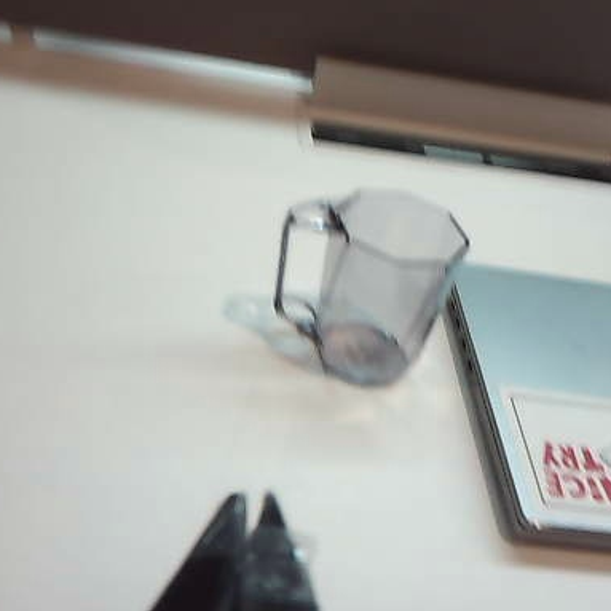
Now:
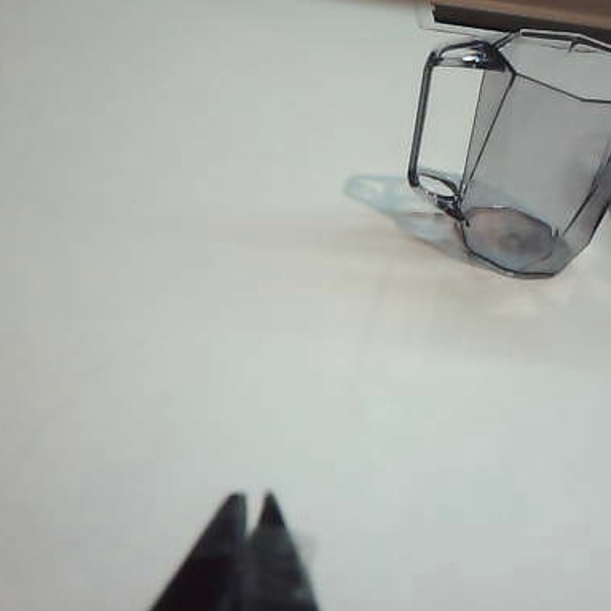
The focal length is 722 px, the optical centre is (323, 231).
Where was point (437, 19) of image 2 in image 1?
[316, 136]
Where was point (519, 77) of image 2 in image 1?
[352, 239]
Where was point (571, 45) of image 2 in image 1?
[398, 201]
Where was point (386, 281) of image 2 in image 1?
[254, 398]
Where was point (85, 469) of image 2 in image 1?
out of view
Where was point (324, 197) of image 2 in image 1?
[205, 320]
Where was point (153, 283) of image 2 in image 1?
[53, 412]
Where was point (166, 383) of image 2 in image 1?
[62, 505]
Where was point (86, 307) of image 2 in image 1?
out of view
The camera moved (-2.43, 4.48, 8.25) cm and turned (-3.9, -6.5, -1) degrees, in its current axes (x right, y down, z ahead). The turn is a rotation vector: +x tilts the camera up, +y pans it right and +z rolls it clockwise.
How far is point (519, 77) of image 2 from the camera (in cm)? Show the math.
Same point in image 1: (352, 239)
Lens distortion: small
Corrected for the turn = (352, 239) rotated by (3.9, 6.5, 1) degrees = (435, 191)
Parallax in y = 191 - 77 = 114 px
Pixels from centre = 191 - 231 = -40 px
Depth = (focal length * move down - pixels from centre * move ahead) / parallax = (722 * 4.48 - (-40) * 8.25) / 114 = (3234.56 - (-330)) / 114 = 3564.56 / 114 = 31.3 cm
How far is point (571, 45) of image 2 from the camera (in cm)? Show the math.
Same point in image 1: (398, 201)
Lens distortion: small
Corrected for the turn = (398, 201) rotated by (3.9, 6.5, 1) degrees = (484, 153)
Parallax in y = 153 - 45 = 108 px
Pixels from centre = 153 - 231 = -78 px
Depth = (focal length * move down - pixels from centre * move ahead) / parallax = (722 * 4.48 - (-78) * 8.25) / 108 = (3234.56 - (-643.5)) / 108 = 3878.06 / 108 = 35.9 cm
